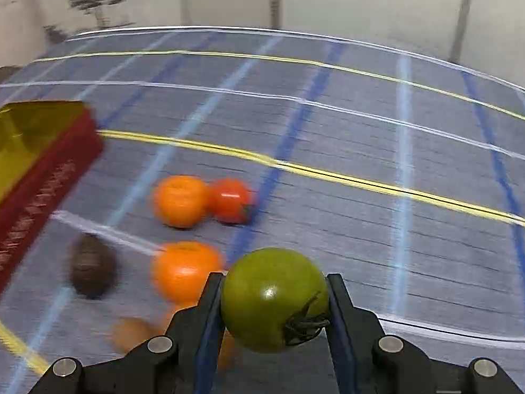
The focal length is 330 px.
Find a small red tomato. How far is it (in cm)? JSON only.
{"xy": [231, 200], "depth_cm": 21.1}
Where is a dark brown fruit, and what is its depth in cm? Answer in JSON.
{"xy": [93, 265], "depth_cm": 17.3}
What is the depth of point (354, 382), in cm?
6.7
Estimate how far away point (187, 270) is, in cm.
16.5
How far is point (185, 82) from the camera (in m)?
0.39
